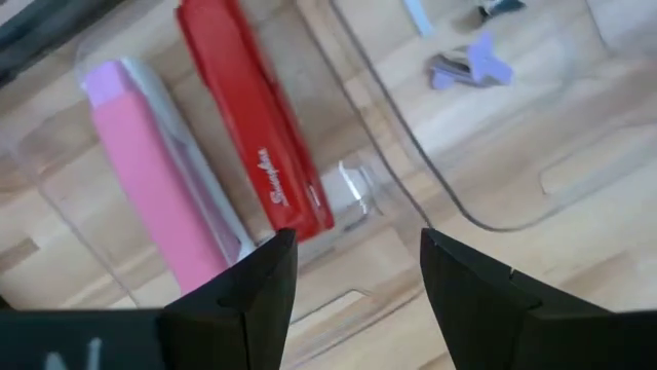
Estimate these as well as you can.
Should a hand pushing the red stapler at (257, 154) toward the gripper rest on its left side, camera's view? -> yes
Do you agree or disagree: the gripper isn't to the left of the red stapler at (257, 154) in the wrist camera image. -> agree
If the pink stapler at (154, 185) were moved to the opposite side of the gripper, would it then be to the left of the gripper from the camera's view? -> no
To grab the pink stapler at (154, 185), should the gripper move toward the right or left side of the image? -> left
